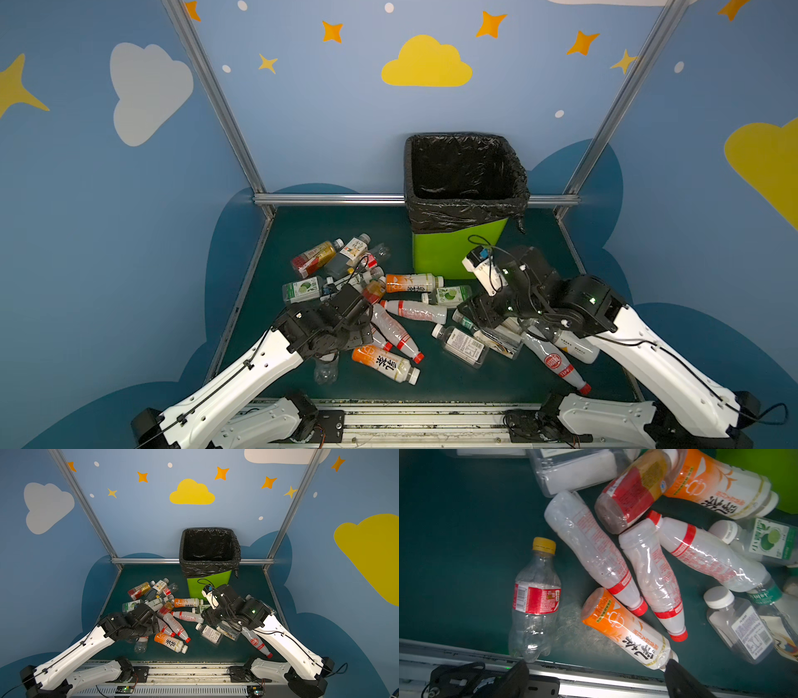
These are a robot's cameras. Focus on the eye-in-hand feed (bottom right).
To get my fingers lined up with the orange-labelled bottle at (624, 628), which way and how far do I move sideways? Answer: Right by 1.7 in.
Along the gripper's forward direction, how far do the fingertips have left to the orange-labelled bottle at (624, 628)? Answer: Roughly 3.7 in.
